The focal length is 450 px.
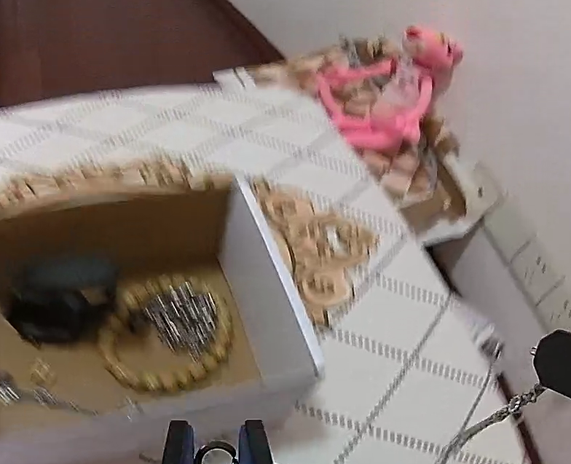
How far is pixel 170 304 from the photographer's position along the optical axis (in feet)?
0.845

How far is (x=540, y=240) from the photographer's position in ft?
2.203

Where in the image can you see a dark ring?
(215, 462)

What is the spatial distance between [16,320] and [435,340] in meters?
0.273

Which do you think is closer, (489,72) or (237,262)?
(237,262)

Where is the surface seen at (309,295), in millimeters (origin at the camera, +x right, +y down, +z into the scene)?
(16, 42, 296)

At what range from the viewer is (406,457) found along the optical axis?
23.7cm

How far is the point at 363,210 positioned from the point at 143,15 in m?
1.645

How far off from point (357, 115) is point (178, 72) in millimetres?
693

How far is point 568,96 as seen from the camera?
1.905 feet

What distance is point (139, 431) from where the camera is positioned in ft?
0.539

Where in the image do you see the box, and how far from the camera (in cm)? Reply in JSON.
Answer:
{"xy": [285, 295], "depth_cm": 20.6}

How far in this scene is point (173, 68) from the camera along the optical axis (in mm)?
1342

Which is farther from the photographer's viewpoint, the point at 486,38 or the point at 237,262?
the point at 486,38

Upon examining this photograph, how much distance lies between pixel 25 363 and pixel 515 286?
765mm

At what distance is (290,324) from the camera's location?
0.203 m

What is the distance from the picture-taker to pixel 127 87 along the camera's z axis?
3.996 feet

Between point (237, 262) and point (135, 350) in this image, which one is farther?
point (237, 262)

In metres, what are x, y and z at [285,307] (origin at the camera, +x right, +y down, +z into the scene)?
(0.000, 0.035, 0.207)
